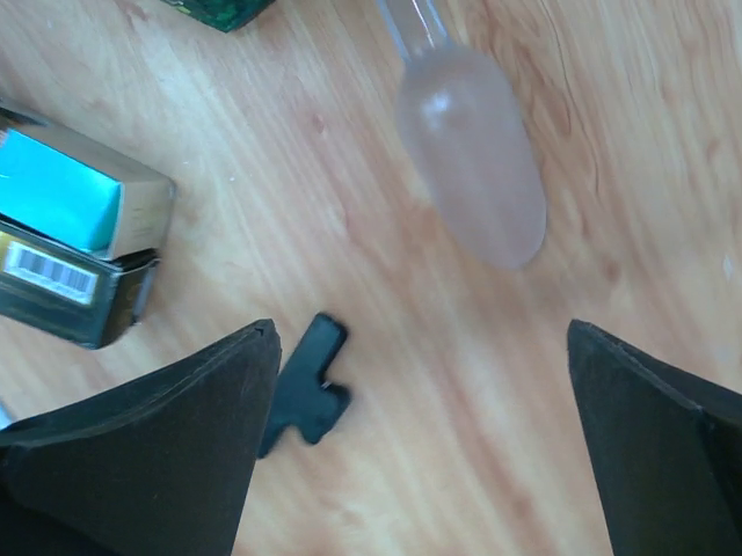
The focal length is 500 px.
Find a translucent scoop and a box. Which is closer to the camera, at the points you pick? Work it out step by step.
Translucent scoop: at (458, 115), depth ≈ 26.4 cm
Box: at (17, 162), depth ≈ 22.8 cm
Comparison: 22.8 < 26.4
Answer: box
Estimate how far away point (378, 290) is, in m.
0.287
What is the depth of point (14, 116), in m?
0.244
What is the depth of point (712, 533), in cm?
7.3
